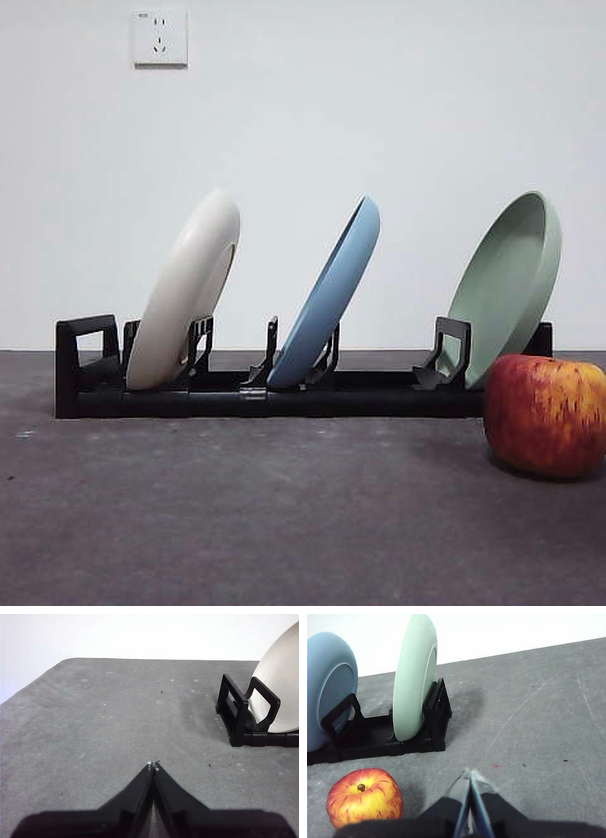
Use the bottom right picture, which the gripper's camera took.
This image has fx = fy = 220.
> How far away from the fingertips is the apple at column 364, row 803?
Close to 13.0 cm.
